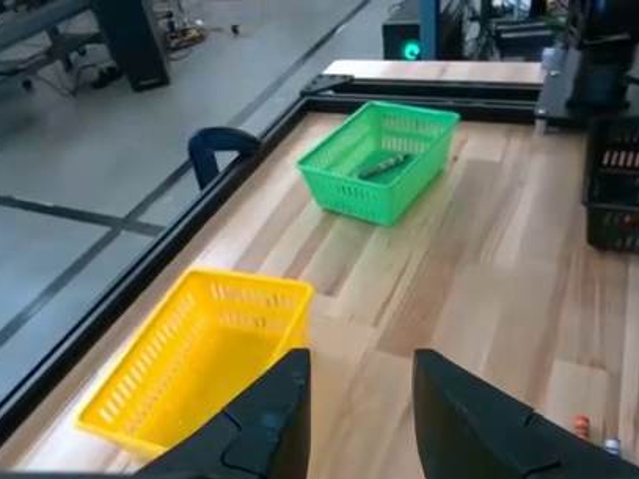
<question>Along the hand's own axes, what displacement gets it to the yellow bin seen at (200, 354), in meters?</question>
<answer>0.109 m to the left, 0.137 m down and 0.273 m forward</answer>
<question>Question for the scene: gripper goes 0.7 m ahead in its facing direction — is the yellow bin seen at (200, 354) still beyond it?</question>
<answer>no</answer>
